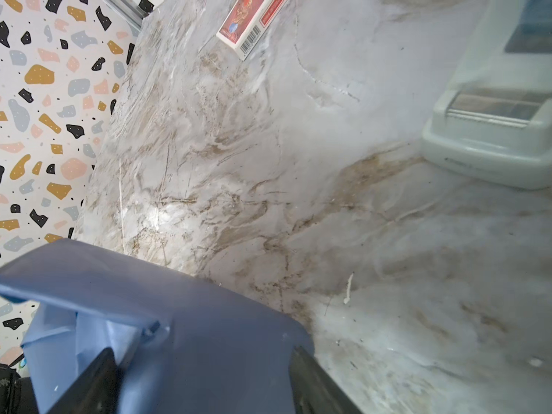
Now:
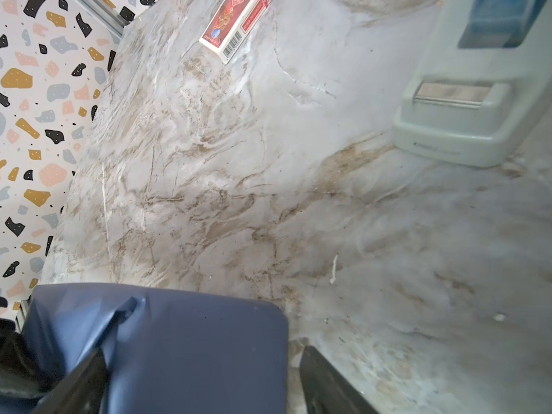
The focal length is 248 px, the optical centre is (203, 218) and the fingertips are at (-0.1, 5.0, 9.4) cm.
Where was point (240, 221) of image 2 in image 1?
[252, 229]
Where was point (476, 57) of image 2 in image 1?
[526, 63]
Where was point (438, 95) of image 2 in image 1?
[476, 110]
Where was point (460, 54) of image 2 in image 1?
[507, 59]
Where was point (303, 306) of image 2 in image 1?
[313, 324]
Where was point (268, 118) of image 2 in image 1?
[285, 121]
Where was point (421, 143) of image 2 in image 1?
[454, 159]
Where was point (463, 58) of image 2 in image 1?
[510, 63]
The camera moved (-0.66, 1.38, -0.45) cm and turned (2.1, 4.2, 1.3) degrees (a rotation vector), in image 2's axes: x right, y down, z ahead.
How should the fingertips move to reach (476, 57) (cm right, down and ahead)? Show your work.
Same point in image 1: (526, 63)
Lens distortion: small
Without the rotation = (526, 63) rotated by (-2.1, -4.2, -1.3) degrees = (472, 81)
Shift in y = 81 − 57 = 24 px
Pixels from centre = 81 − 218 = -137 px
Depth = (focal length × move down − pixels from centre × move ahead) / shift = (248 × 1.38 − (-137) × (-0.45)) / 24 = (342.24 − 61.65) / 24 = 280.59 / 24 = 11.7 cm
Right of the camera ≈ 12.9 cm
Down from the camera ≈ -7.1 cm
From the fingertips = (right, down, depth) − fingertips = (12.9, -7.1, 11.7) − (-0.1, 5.0, 9.4) = (13.0, -12.1, 2.3) cm
If I closed now, would that point be between the fingertips? no
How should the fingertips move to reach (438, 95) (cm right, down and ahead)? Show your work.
Same point in image 1: (476, 110)
Lens distortion: small
Without the rotation = (476, 110) rotated by (-2.1, -4.2, -1.3) degrees = (433, 122)
Shift in y = 122 − 95 = 27 px
Pixels from centre = 122 − 218 = -96 px
Depth = (focal length × move down − pixels from centre × move ahead) / shift = (248 × 1.38 − (-96) × (-0.45)) / 27 = (342.24 − 43.2) / 27 = 299.04 / 27 = 11.1 cm
Right of the camera ≈ 10.5 cm
Down from the camera ≈ -5.2 cm
From the fingertips = (right, down, depth) − fingertips = (10.5, -5.2, 11.1) − (-0.1, 5.0, 9.4) = (10.6, -10.2, 1.7) cm
If I closed now, would that point be between the fingertips? no
